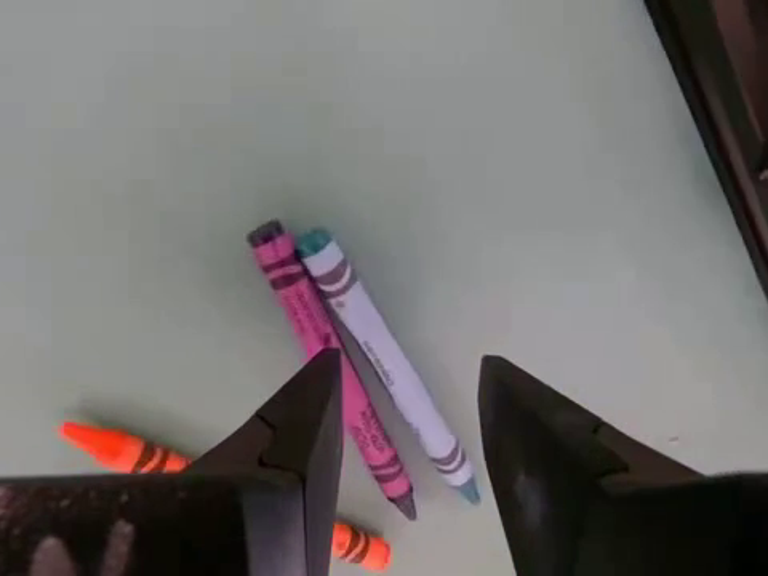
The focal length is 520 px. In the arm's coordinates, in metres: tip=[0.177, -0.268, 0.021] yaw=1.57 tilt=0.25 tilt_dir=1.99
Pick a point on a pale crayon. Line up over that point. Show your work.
Pale crayon: at (332, 271)
Where the gripper would land: (386, 341)
Error right in the image ≈ -0.014 m
Error up in the image ≈ 0.020 m
Image right, in the arm's axes = (cos(yaw), sin(yaw)) = (cos(1.57), sin(1.57)) = (0.001, 1.000)
Image up, in the arm's axes = (-sin(yaw), cos(yaw)) = (-1.000, 0.001)
Move = error right * image right + error up * image up = -0.014 * (0.001, 1.000) + 0.020 * (-1.000, 0.001) = (-0.020, -0.014) m
Target = tip + move = (0.177, -0.268) + (-0.020, -0.014) = (0.157, -0.282) m
Distance to move = sqrt((-0.020)^2 + (-0.014)^2) = 0.024 m
Already lined up (within 0.02 m)? 0.024 >= 0.02, so no
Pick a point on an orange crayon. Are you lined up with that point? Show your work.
Orange crayon: at (128, 455)
Where the gripper would land: (386, 341)
Error right in the image ≈ -0.064 m
Error up in the image ≈ -0.026 m
Image right, in the arm's axes = (cos(yaw), sin(yaw)) = (cos(1.57), sin(1.57)) = (0.001, 1.000)
Image up, in the arm's axes = (-sin(yaw), cos(yaw)) = (-1.000, 0.001)
Move = error right * image right + error up * image up = -0.064 * (0.001, 1.000) + (-0.026) * (-1.000, 0.001) = (0.026, -0.064) m
Target = tip + move = (0.177, -0.268) + (0.026, -0.064) = (0.203, -0.332) m
Distance to move = sqrt(0.026^2 + (-0.064)^2) = 0.069 m
Lined up (within 0.02 m)? 0.069 >= 0.02, so no
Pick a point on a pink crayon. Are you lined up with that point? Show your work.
Pink crayon: at (271, 240)
Where the gripper would land: (386, 341)
Error right in the image ≈ -0.028 m
Error up in the image ≈ 0.027 m
Image right, in the arm's axes = (cos(yaw), sin(yaw)) = (cos(1.57), sin(1.57)) = (0.001, 1.000)
Image up, in the arm's axes = (-sin(yaw), cos(yaw)) = (-1.000, 0.001)
Move = error right * image right + error up * image up = -0.028 * (0.001, 1.000) + 0.027 * (-1.000, 0.001) = (-0.027, -0.028) m
Target = tip + move = (0.177, -0.268) + (-0.027, -0.028) = (0.150, -0.296) m
Distance to move = sqrt((-0.027)^2 + (-0.028)^2) = 0.039 m
Lined up (within 0.02 m)? 0.039 >= 0.02, so no
